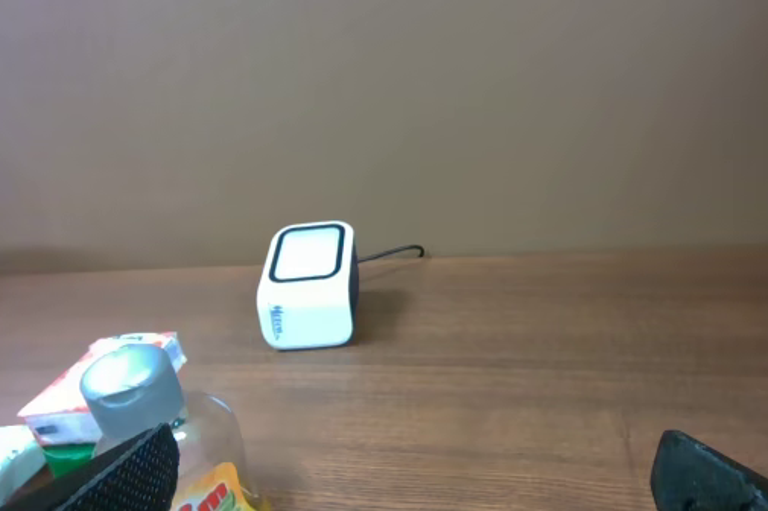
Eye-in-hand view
> Measure the gap from the fingertips to the grey-capped bottle located at column 137, row 397. In cm, please. Format: JSON
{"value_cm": 12.6}
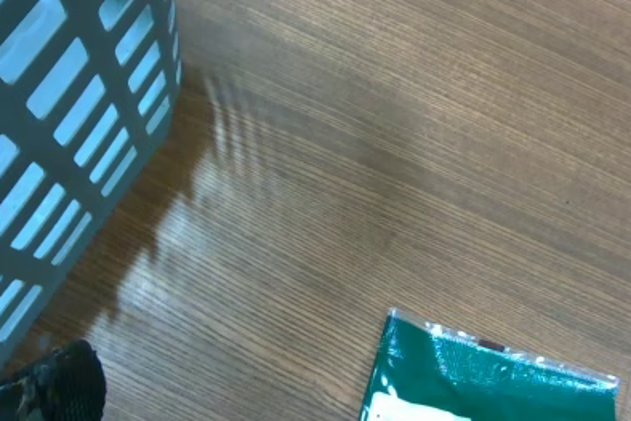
> Measure the gap from the fingertips to the grey plastic lattice basket located at column 23, row 66. In cm, please. Format: JSON
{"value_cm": 13.0}
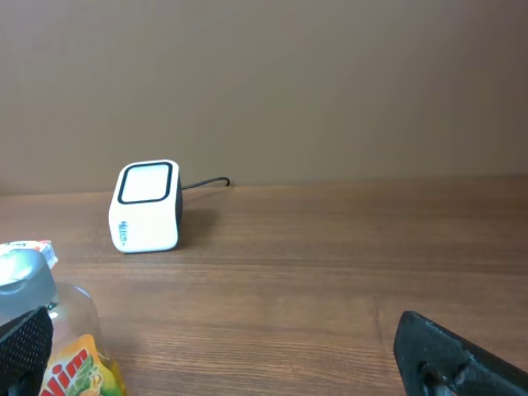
> Measure the gap from the fingertips to the grey-capped bottle located at column 20, row 285. In cm, please. Format: JSON
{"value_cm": 12.7}
